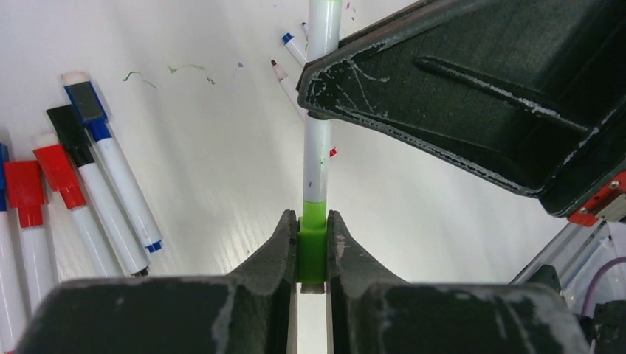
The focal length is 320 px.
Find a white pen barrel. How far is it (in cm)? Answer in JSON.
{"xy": [131, 252], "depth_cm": 18.3}
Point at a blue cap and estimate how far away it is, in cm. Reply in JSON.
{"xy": [157, 245], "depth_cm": 19.2}
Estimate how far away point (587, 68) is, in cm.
8.3
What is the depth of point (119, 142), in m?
0.192
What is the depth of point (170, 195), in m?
0.202
